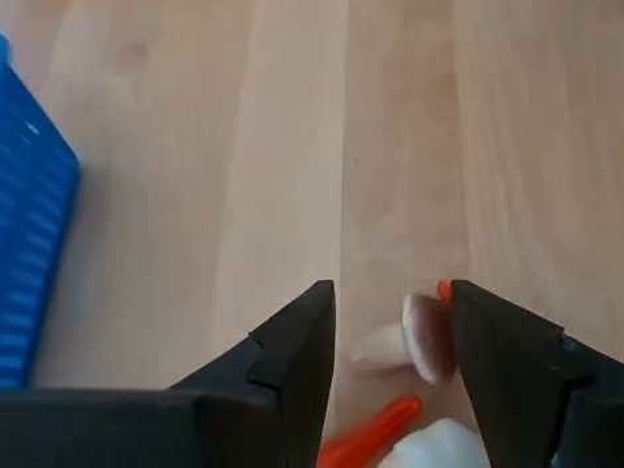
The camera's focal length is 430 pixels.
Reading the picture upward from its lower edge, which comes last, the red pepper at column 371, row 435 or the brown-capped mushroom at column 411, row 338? The brown-capped mushroom
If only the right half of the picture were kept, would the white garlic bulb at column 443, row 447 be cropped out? No
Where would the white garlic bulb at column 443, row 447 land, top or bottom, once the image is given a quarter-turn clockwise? Bottom
